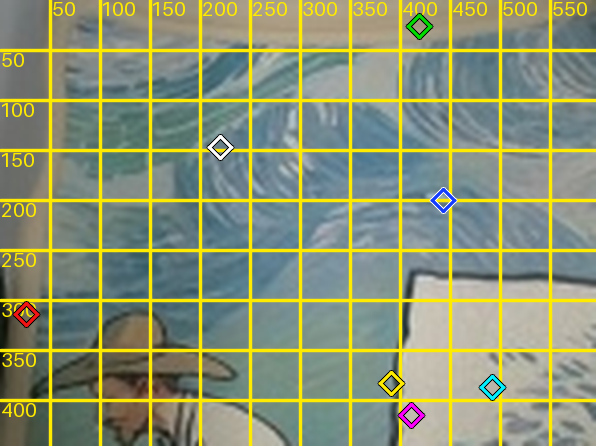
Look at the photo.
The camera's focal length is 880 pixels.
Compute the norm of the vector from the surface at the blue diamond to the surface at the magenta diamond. approx 0.023 meters
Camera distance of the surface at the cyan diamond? It's roughly 0.082 meters from the lens.
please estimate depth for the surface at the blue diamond The depth is 0.090 meters.
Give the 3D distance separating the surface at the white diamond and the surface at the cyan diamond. Just about 0.037 meters.
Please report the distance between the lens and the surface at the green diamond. Looks like 0.100 meters.
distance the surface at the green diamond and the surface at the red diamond About 0.053 meters.
